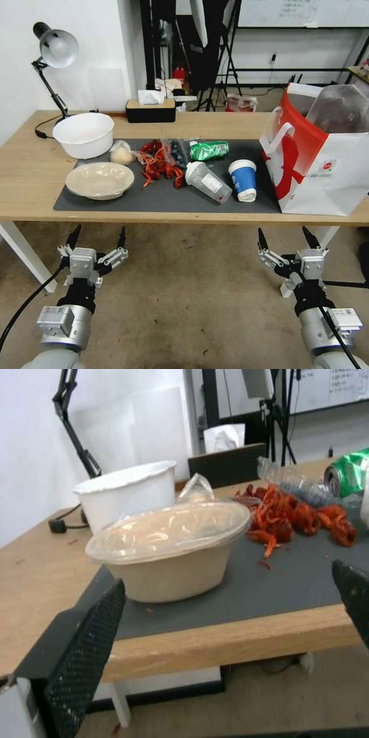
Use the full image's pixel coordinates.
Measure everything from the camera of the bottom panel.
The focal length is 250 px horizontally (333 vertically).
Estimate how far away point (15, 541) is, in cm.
66.7
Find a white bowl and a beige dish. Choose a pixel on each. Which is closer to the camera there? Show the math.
White bowl: at (127, 494), depth ~ 46.8 cm
Beige dish: at (170, 548), depth ~ 25.3 cm
Comparison: 25.3 < 46.8
Closer to the camera: beige dish
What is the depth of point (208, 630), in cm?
26.5
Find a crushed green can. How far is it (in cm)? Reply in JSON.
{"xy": [357, 466], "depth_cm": 46.3}
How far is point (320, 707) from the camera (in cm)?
104.1
